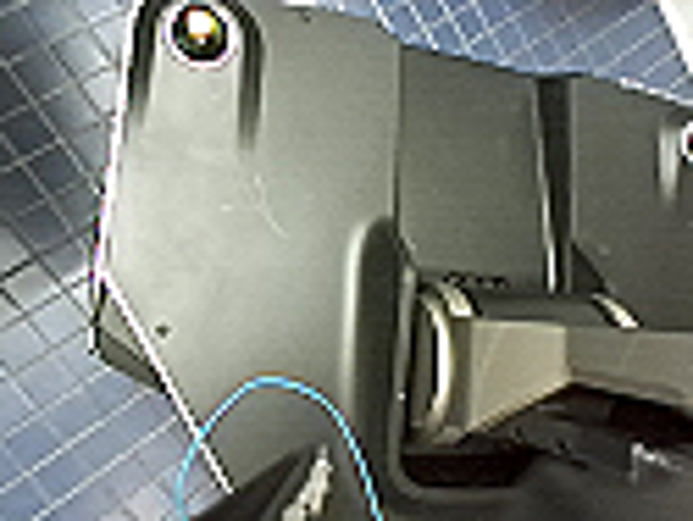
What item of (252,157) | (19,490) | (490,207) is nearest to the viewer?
(252,157)

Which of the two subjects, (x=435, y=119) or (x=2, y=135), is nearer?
(x=435, y=119)

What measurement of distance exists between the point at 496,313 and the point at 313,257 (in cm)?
15.0

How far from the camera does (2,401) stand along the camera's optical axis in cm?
62.0

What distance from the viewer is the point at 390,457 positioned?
1.222ft

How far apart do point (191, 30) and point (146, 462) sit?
1.753ft

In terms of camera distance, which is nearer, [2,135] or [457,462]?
[457,462]

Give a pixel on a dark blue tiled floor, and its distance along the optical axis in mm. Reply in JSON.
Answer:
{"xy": [8, 207], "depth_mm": 625}

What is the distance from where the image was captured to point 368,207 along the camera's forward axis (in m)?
0.424

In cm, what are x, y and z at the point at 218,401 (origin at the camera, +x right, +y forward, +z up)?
(-9.3, 37.1, -10.5)

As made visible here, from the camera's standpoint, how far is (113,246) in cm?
36.9

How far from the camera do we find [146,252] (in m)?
0.375

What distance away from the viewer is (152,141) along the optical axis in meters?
0.386

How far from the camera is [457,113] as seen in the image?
513mm

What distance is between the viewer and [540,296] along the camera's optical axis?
38.4 centimetres

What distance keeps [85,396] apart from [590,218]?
0.630m

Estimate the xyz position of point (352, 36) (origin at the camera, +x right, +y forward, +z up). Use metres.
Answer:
(0.006, 0.446, 0.199)

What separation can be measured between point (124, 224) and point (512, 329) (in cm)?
28.0
